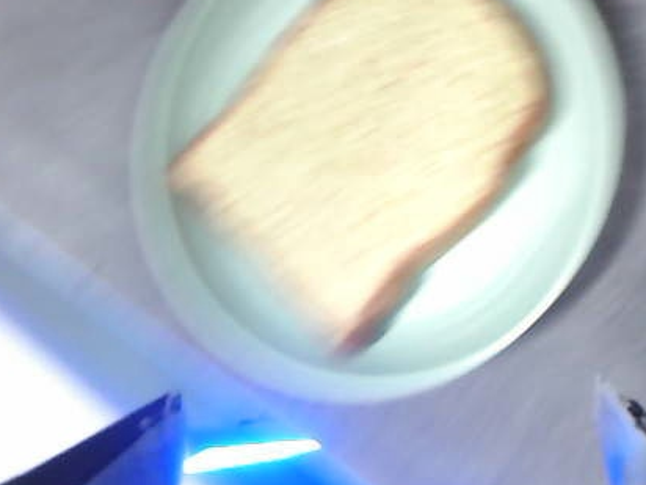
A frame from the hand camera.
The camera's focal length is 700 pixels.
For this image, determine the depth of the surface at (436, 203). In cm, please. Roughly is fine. About 27 cm.
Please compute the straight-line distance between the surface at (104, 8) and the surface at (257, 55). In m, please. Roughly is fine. About 0.10 m.
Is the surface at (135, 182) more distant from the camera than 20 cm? Yes.
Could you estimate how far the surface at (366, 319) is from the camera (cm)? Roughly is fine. About 28 cm.
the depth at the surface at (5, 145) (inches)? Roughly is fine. About 16 in.
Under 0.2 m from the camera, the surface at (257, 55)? No.
